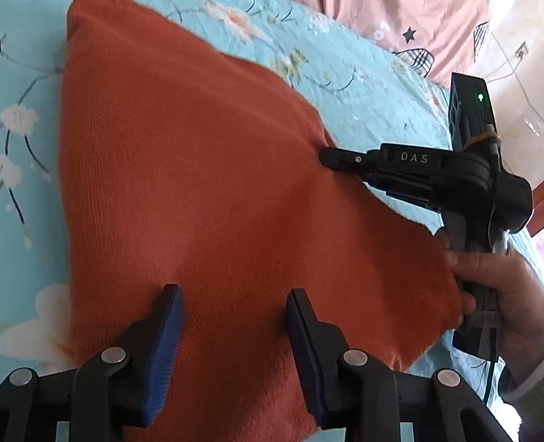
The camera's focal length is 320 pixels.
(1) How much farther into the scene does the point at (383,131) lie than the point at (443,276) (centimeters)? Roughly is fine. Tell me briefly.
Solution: Roughly 23 centimeters.
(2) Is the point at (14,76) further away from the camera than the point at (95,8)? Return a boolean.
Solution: False
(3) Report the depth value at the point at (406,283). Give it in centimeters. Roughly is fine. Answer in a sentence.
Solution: I'd estimate 21 centimeters.
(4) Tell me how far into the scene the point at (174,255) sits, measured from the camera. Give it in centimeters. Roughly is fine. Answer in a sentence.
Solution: It's about 13 centimeters away.
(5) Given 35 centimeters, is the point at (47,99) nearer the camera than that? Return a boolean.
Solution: True
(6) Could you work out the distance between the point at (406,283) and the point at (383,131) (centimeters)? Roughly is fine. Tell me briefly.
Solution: 30 centimeters
